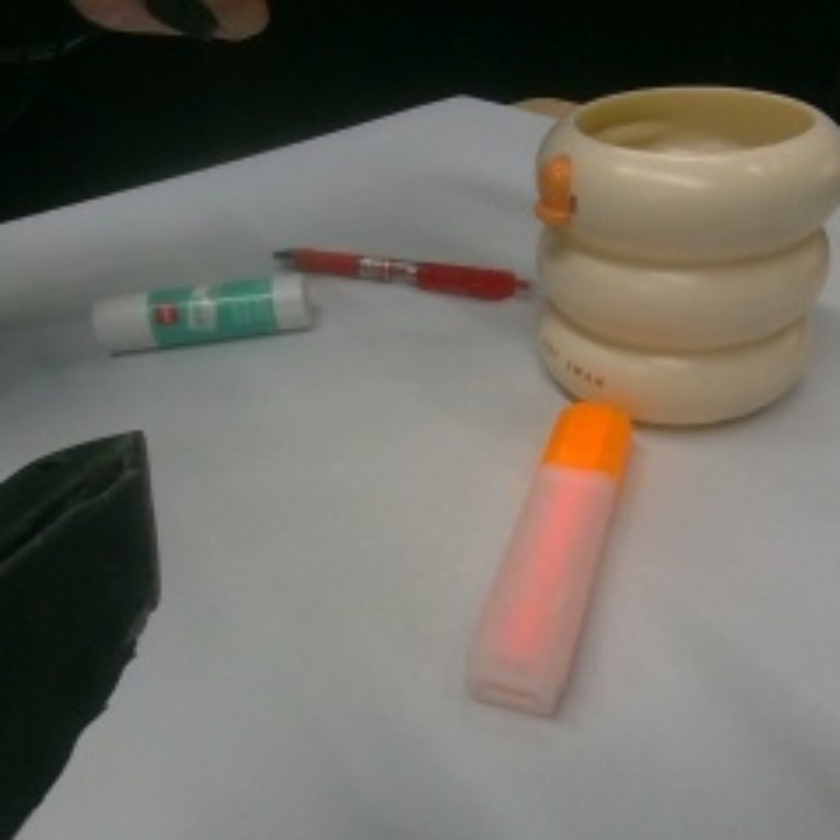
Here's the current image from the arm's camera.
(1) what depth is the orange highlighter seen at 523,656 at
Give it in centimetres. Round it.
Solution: ~19 cm
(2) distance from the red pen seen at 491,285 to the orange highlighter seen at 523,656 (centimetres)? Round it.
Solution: ~22 cm
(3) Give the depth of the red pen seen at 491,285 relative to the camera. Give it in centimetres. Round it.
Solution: ~37 cm
